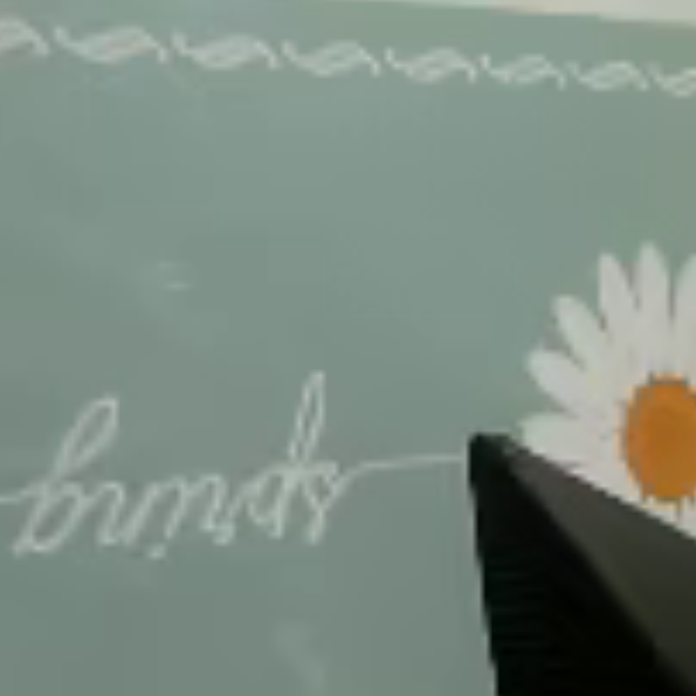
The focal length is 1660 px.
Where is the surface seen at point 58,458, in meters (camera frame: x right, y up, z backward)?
(-0.070, -0.027, -0.401)

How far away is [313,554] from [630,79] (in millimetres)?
185

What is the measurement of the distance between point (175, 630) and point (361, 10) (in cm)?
17.8

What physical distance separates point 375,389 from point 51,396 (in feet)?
0.321

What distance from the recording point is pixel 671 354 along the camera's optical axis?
525 millimetres

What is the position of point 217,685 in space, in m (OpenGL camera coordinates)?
(-0.033, -0.085, -0.423)

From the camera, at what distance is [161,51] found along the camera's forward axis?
425 mm

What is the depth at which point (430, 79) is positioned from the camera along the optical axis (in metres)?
0.476

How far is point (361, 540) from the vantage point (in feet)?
1.485

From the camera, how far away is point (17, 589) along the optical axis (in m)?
0.393

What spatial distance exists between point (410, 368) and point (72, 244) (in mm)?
108

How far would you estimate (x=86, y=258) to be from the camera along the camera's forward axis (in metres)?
0.408

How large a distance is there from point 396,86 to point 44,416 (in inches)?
5.67

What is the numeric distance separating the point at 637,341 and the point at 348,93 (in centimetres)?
12.5

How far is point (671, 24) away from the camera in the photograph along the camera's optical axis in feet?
1.747

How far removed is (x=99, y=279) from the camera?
410mm

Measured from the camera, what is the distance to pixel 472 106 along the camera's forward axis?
48.4cm

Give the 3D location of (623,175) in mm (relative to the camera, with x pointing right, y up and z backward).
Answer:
(84, 53, -517)
